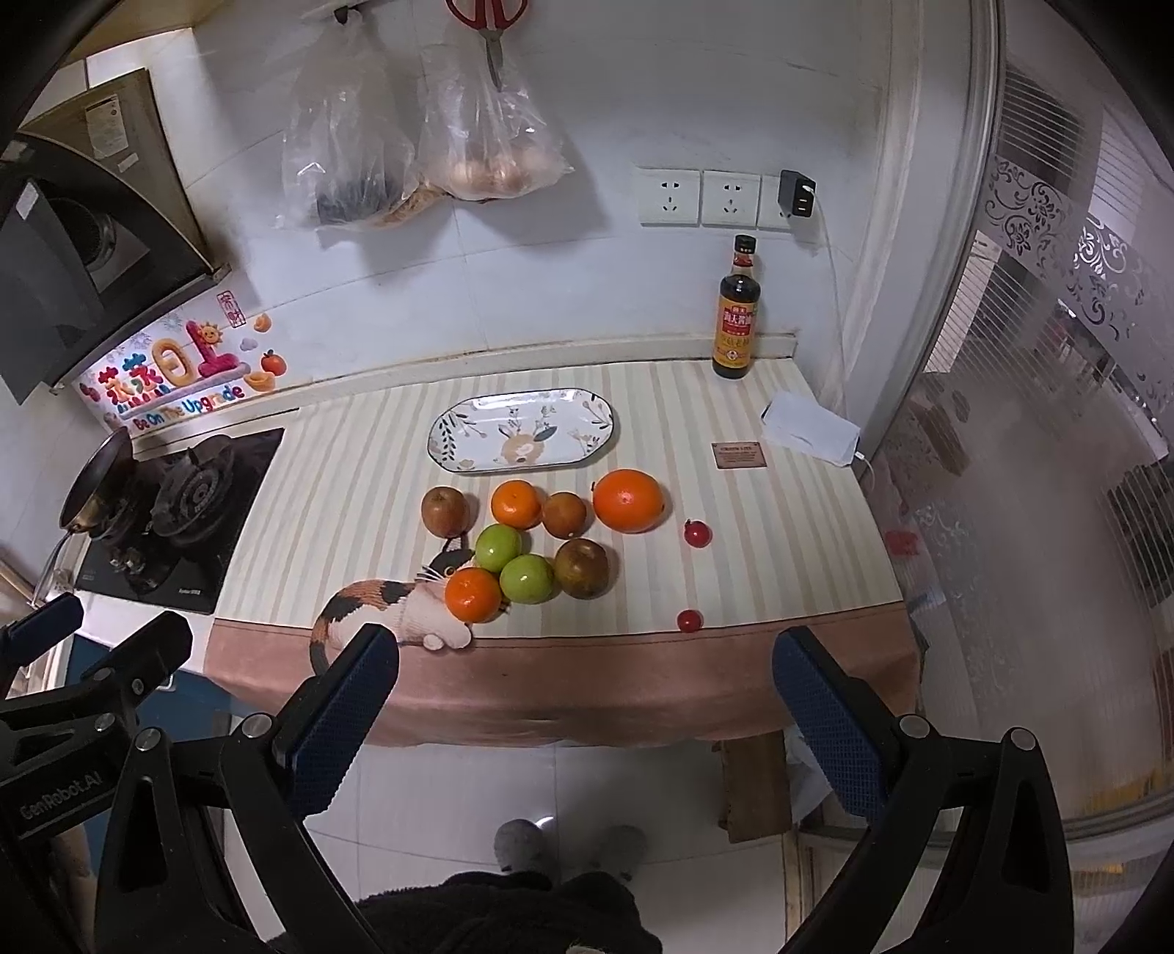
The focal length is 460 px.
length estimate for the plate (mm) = 278
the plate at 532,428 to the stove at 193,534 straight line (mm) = 657
